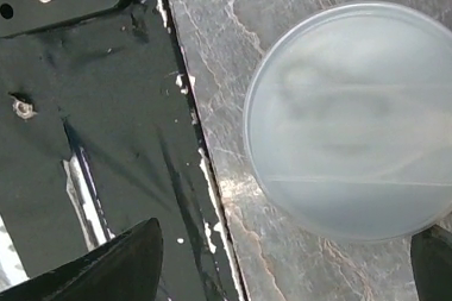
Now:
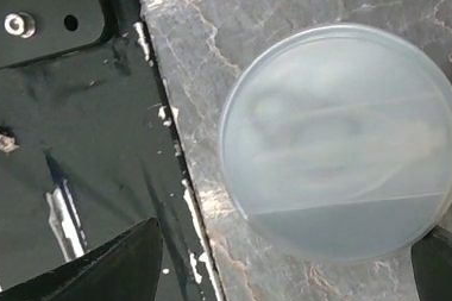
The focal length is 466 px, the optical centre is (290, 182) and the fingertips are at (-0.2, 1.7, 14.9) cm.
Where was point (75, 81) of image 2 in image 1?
[93, 48]
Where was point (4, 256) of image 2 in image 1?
[21, 223]
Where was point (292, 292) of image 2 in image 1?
[305, 263]
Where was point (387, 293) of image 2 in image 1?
[401, 265]
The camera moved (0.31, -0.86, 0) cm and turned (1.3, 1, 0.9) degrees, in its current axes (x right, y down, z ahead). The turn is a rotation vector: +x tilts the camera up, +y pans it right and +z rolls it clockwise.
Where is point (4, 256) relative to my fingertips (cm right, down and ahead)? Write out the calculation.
In image 1: (21, 223)
Lens distortion: small
Corrected for the turn = (21, 223) rotated by (-1.3, -1, -0.9) degrees = (10, 239)
Shift in y = 239 − 256 = -17 px
Pixels from centre = 239 − 182 = 57 px
Depth = (focal length × move down − pixels from centre × move ahead) / shift = (466 × (-0.86) − 57 × 0) / (-17) = (-400.76 − 0) / (-17) = -400.76 / (-17) = 23.6 cm
Right of the camera ≈ -14.7 cm
Down from the camera ≈ 3.8 cm
Offset = (right, down, depth) − fingertips = (-14.7, 3.8, 23.6) − (-0.2, 1.7, 14.9) = (-14.5, 2.1, 8.7) cm
Between the fingers? no
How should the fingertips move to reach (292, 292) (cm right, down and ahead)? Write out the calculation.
In image 1: (305, 263)
Lens distortion: small
Corrected for the turn = (305, 263) rotated by (-1.3, -1, -0.9) degrees = (298, 274)
Shift in y = 274 − 292 = -18 px
Pixels from centre = 274 − 182 = 92 px
Depth = (focal length × move down − pixels from centre × move ahead) / shift = (466 × (-0.86) − 92 × 0) / (-18) = (-400.76 − 0) / (-18) = -400.76 / (-18) = 22.3 cm
Right of the camera = (x − centre x) × depth / focal length = (292 − 290) × 22.3 / 466 = 0.1 cm
Down from the camera = (y − centre y) × depth / focal length = (292 − 182) × 22.3 / 466 = 5.3 cm
Offset = (right, down, depth) − fingertips = (0.1, 5.3, 22.3) − (-0.2, 1.7, 14.9) = (0.3, 3.6, 7.4) cm
Between the fingers? no
